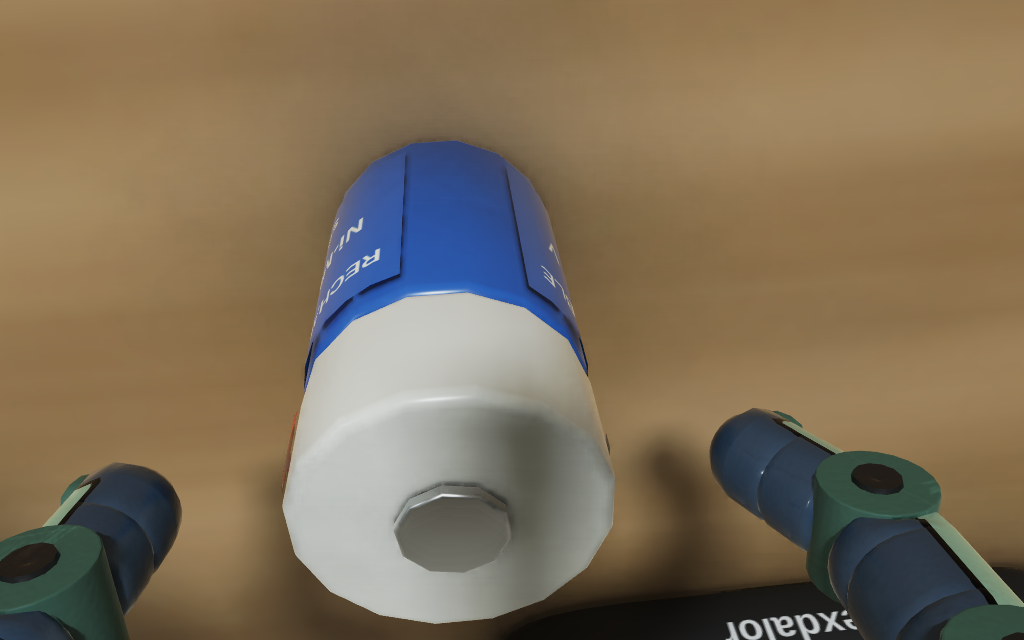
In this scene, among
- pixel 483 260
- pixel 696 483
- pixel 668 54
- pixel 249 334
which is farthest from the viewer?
pixel 696 483

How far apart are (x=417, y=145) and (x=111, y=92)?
1.65 inches

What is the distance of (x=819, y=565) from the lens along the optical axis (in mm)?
78

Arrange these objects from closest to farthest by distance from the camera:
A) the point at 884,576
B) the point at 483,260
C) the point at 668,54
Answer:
the point at 884,576
the point at 483,260
the point at 668,54

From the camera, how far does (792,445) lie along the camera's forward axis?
8.3 centimetres

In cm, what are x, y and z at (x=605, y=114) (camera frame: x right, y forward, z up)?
(1.4, 12.2, 3.0)

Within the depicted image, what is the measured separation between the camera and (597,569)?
179 mm

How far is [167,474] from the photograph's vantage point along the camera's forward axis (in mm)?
154

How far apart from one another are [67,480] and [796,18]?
144 millimetres

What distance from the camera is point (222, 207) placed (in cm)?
12.5

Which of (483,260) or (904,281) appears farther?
(904,281)

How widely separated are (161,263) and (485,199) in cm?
5.6

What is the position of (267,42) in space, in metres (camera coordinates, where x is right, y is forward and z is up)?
(-0.033, 0.112, 0.037)

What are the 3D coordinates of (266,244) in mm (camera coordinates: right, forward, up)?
(-38, 129, 12)

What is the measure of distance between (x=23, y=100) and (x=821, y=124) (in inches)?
4.46

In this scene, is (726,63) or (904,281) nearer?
(726,63)

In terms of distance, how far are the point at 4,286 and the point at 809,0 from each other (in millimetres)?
126

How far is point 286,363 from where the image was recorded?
0.142m

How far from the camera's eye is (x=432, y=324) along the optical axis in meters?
0.083

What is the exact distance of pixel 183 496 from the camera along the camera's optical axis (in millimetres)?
157

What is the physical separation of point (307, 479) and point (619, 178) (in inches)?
2.81

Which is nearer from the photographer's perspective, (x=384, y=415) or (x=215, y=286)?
(x=384, y=415)

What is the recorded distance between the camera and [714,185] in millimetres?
130
